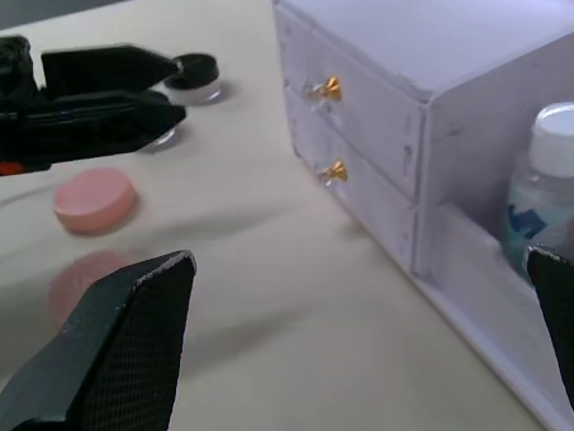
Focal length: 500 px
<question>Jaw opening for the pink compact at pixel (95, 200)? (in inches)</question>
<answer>2 in</answer>
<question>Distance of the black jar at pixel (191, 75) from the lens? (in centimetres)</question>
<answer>43 cm</answer>
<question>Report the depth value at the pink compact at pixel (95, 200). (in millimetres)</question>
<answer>324 mm</answer>
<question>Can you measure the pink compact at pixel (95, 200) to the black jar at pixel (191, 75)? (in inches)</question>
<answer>6 in</answer>
